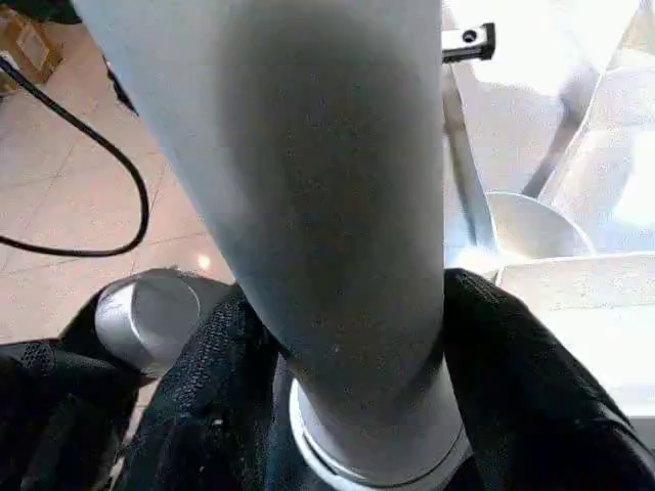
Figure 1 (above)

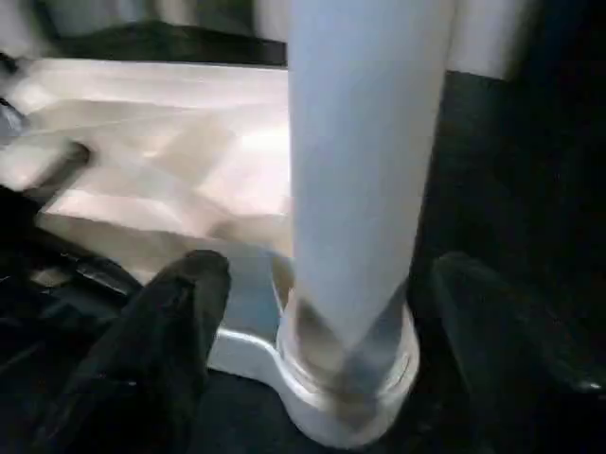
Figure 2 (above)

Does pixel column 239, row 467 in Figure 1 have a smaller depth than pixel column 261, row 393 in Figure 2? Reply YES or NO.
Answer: YES
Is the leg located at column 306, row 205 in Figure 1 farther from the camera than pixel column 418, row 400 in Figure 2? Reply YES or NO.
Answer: NO
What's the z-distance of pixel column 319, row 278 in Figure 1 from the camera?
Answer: around 2.5 in
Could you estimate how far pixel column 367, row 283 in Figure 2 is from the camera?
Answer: around 3.7 in
